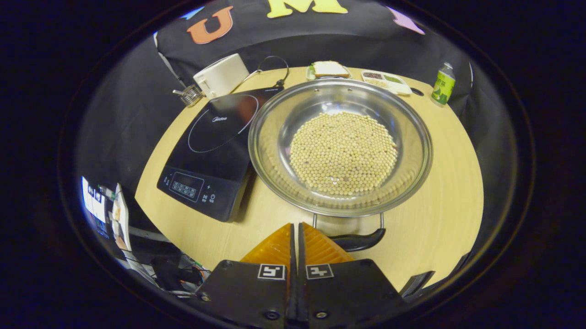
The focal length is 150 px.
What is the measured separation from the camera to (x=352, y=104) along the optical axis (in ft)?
0.844

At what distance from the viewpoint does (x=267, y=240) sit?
0.352ft

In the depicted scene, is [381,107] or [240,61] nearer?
[381,107]

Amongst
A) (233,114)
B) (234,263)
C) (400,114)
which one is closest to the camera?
(234,263)

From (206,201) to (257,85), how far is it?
0.507 m

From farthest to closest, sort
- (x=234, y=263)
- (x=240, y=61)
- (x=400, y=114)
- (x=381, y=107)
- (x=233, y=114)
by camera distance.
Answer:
(x=240, y=61), (x=233, y=114), (x=381, y=107), (x=400, y=114), (x=234, y=263)

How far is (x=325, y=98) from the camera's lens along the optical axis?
26.3cm

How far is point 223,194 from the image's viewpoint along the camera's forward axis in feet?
0.641

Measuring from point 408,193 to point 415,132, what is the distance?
132mm

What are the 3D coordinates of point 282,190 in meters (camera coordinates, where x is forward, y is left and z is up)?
(0.172, 0.013, -0.030)

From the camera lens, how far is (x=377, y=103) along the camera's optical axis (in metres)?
0.230

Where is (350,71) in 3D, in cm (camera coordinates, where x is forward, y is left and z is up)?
(41.5, -21.3, 41.3)

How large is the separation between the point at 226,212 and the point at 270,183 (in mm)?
81

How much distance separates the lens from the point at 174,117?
0.613 m

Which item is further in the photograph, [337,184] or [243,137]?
[243,137]

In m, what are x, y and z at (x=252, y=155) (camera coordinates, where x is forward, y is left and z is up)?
(0.196, 0.057, 0.020)

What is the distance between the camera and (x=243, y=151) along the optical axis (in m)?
0.230

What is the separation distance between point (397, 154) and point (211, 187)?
310mm

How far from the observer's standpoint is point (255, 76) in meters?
0.535

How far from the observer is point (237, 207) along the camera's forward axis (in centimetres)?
19.4

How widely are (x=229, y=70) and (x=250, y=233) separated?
615mm

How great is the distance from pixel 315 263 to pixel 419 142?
23.5 centimetres

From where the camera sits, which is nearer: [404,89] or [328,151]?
[328,151]
